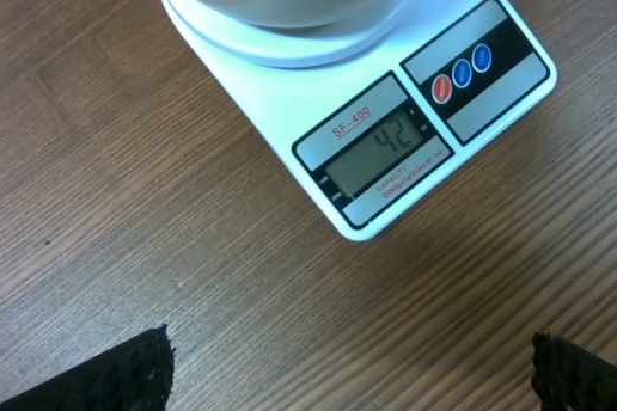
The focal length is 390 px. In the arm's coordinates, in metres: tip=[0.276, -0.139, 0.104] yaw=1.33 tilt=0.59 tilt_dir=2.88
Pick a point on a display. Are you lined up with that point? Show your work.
Display: at (383, 147)
Going straight down, the gripper lands at: (356, 306)
Error right in the image: about 0.013 m
Error up in the image: about 0.082 m
Image right, in the arm's axes = (cos(yaw), sin(yaw)) = (cos(1.33), sin(1.33)) = (0.238, 0.971)
Image up, in the arm's axes = (-sin(yaw), cos(yaw)) = (-0.971, 0.238)
Move = error right * image right + error up * image up = 0.013 * (0.238, 0.971) + 0.082 * (-0.971, 0.238) = (-0.077, 0.032) m
Target = tip + move = (0.276, -0.139) + (-0.077, 0.032) = (0.199, -0.107) m
Distance to move = sqrt((-0.077)^2 + 0.032^2) = 0.083 m
Lined up (within 0.02 m)? 0.083 >= 0.02, so no
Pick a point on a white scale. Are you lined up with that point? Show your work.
White scale: at (378, 94)
Going straight down, the gripper lands at: (356, 306)
Error right in the image: about 0.010 m
Error up in the image: about 0.110 m
Image right, in the arm's axes = (cos(yaw), sin(yaw)) = (cos(1.33), sin(1.33)) = (0.238, 0.971)
Image up, in the arm's axes = (-sin(yaw), cos(yaw)) = (-0.971, 0.238)
Move = error right * image right + error up * image up = 0.010 * (0.238, 0.971) + 0.110 * (-0.971, 0.238) = (-0.104, 0.036) m
Target = tip + move = (0.276, -0.139) + (-0.104, 0.036) = (0.172, -0.103) m
Distance to move = sqrt((-0.104)^2 + 0.036^2) = 0.110 m
Lined up (within 0.02 m)? 0.110 >= 0.02, so no
